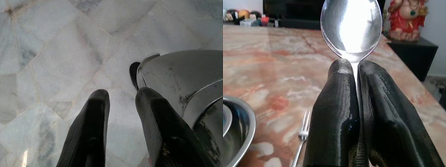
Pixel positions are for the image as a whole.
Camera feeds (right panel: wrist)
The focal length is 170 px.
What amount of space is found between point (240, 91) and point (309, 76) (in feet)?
0.527

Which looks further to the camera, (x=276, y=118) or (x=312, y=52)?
(x=312, y=52)

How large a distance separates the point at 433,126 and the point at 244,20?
60.30 inches

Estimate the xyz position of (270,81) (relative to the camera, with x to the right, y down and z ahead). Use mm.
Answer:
(-151, -4, 395)

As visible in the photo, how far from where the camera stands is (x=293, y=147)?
0.249 meters

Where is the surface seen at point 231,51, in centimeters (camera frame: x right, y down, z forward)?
(-34.4, -10.7, 54.2)

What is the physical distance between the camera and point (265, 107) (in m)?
0.318

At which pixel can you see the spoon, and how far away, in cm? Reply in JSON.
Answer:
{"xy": [351, 18], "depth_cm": 11.5}

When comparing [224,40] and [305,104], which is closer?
[305,104]

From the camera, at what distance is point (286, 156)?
0.770 feet

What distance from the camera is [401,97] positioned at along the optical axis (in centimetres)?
6.7

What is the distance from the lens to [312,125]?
0.207ft

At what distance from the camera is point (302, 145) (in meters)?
0.250

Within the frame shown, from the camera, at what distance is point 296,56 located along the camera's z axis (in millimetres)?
545

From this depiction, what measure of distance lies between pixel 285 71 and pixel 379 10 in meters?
0.369

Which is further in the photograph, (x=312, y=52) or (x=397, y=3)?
(x=397, y=3)

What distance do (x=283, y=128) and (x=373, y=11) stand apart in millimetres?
232

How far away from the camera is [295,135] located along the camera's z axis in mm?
267
